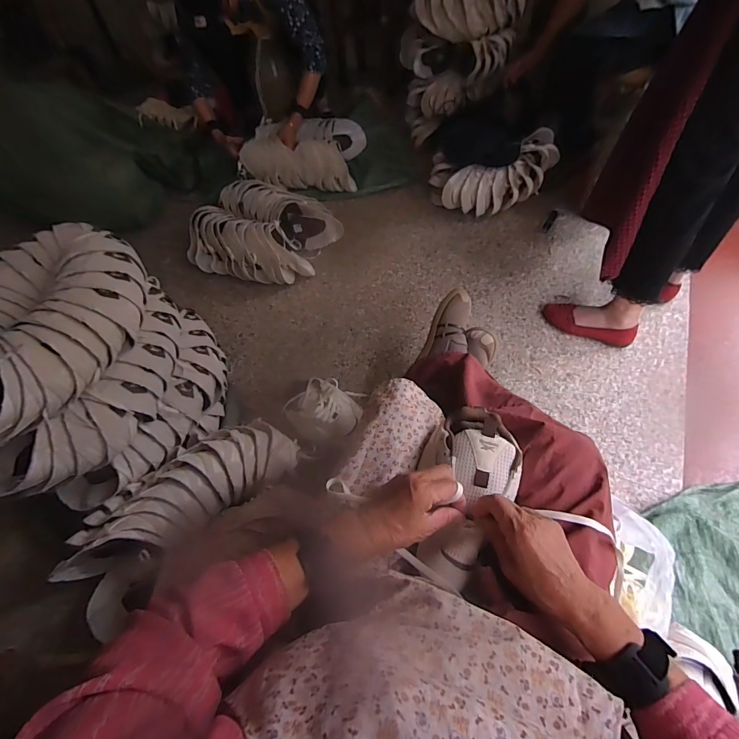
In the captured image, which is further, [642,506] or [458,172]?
[458,172]

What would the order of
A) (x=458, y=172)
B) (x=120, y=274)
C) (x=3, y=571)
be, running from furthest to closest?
(x=458, y=172)
(x=3, y=571)
(x=120, y=274)

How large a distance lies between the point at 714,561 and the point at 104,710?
39.97 inches

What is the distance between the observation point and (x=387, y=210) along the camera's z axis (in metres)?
1.45

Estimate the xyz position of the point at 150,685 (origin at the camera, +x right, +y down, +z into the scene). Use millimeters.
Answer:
(-149, 215, 260)

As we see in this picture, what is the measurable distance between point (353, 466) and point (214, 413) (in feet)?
1.91

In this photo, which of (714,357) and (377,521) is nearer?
(377,521)

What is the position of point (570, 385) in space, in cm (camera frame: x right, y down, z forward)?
(52.5, 4.1, 100.1)

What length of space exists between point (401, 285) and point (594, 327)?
0.56 metres

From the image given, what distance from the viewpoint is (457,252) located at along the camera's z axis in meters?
1.29

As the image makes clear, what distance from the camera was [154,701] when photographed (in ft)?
0.84

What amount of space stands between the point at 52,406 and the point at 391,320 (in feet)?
2.68

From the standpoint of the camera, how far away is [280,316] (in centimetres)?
120.2

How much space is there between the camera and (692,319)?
109.0 centimetres

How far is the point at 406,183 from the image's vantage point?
151.4 cm

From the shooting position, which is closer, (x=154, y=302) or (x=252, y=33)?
(x=154, y=302)

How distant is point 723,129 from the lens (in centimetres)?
67.5

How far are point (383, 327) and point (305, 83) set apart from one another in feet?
3.30

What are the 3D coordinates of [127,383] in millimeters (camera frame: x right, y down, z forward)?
(-455, 27, 720)

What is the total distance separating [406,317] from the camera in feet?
3.81

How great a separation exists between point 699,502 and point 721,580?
5.86 inches

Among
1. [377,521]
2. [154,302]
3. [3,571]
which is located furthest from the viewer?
[3,571]

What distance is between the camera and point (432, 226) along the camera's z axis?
137.2 cm
